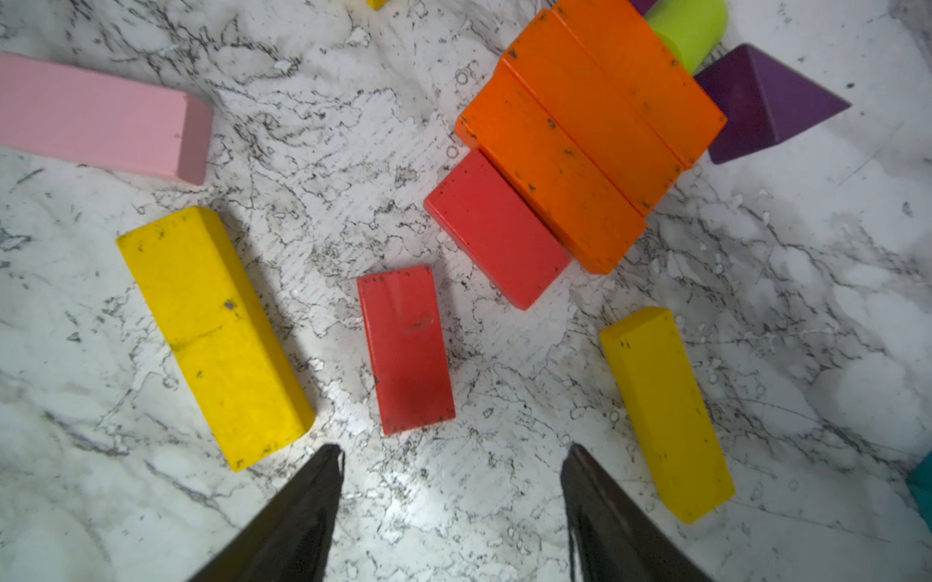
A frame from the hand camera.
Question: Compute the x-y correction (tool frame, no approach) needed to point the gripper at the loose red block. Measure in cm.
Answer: left 2.1 centimetres, up 0.7 centimetres

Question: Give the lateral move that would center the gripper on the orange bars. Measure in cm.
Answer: right 5.6 centimetres

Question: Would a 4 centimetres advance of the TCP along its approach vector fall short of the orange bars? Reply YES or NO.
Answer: YES

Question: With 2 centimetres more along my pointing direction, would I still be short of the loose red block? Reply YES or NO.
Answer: YES

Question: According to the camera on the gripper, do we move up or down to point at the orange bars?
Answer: up

